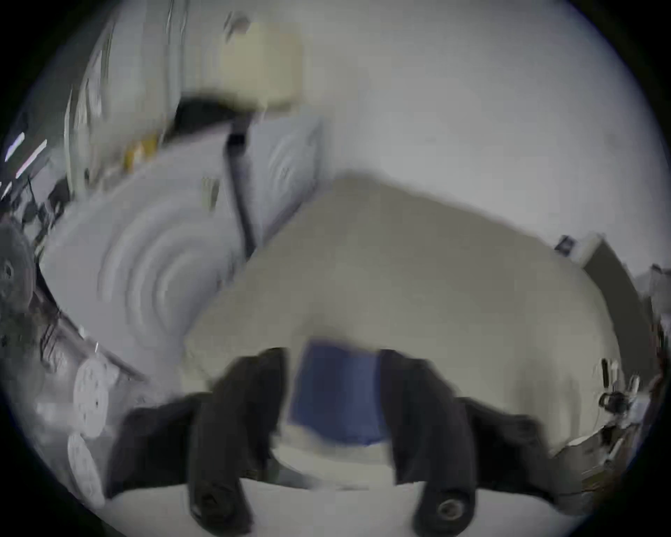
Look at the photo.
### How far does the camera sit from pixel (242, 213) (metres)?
Close to 0.697m.

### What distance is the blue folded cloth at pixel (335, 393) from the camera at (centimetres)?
Depth: 31.2cm.

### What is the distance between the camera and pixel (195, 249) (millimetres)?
I'd say 474mm.

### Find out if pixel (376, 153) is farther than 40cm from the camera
yes

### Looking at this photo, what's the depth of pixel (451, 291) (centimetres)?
Approximately 52.0cm.

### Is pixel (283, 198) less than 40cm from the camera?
no

